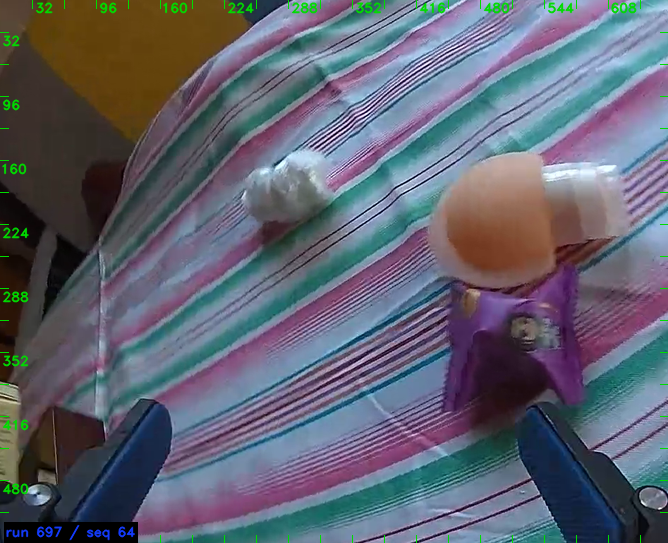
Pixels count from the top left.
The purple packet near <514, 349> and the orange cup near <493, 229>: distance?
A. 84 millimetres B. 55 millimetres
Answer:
B
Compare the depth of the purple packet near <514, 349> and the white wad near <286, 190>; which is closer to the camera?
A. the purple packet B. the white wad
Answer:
A
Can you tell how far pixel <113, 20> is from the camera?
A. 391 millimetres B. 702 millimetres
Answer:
B
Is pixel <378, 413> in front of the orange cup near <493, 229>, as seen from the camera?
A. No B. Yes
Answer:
A
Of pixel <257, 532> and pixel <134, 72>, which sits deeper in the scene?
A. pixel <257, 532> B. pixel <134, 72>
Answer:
B
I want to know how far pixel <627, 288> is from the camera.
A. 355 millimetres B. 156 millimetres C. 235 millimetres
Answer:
B
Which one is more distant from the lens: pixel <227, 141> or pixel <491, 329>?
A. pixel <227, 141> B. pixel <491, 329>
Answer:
A
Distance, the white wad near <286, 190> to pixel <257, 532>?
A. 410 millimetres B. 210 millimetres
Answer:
B
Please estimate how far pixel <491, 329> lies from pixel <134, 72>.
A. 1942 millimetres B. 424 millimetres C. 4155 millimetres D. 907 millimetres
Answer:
D
